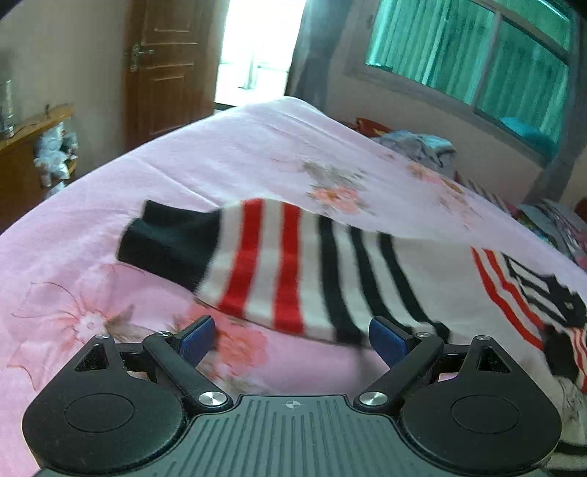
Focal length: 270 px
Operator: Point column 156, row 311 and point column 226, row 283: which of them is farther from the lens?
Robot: Point column 226, row 283
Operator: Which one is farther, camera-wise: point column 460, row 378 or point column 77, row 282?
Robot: Point column 77, row 282
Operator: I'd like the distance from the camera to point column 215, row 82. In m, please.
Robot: Roughly 1.96 m
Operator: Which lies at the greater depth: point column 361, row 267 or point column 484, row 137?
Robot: Point column 484, row 137
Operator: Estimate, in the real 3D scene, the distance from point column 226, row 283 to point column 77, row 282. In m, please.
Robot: Roughly 0.10 m
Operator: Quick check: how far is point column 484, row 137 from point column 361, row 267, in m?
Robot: Roughly 1.90 m
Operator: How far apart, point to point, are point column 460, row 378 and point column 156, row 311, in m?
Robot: Roughly 0.15 m
